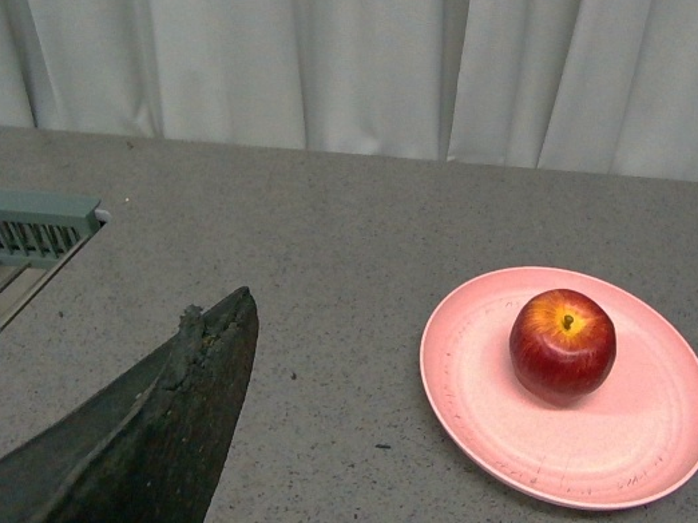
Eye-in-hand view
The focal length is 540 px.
<question>If the image were mirrored left to right before planning, on which side, left or right, would the plate near (618, 450) appear?</question>
<answer>Left.</answer>
<question>If the next step is grabbing the apple, which way, left or right in the camera image, should the gripper head?</question>
<answer>Right.</answer>
<question>For the apple to be deleted by the crop, which half of the frame should be trimmed off, left or right?</question>
<answer>Right.</answer>
